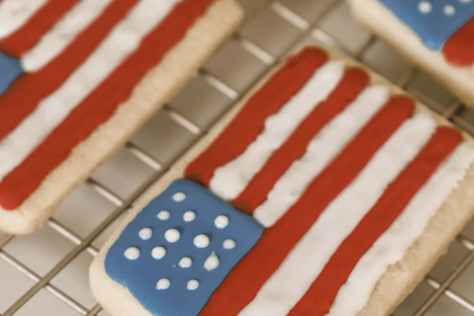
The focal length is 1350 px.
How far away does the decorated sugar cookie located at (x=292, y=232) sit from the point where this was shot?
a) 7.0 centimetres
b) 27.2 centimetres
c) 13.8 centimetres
b
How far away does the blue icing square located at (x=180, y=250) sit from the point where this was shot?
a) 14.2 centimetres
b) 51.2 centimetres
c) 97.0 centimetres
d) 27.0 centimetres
d
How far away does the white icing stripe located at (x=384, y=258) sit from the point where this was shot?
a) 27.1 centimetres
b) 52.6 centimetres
a
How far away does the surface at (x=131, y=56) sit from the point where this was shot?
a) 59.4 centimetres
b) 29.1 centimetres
b
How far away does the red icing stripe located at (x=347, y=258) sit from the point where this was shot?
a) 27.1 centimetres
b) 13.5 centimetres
a
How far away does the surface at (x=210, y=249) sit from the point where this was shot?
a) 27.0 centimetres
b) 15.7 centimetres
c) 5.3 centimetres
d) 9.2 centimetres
a
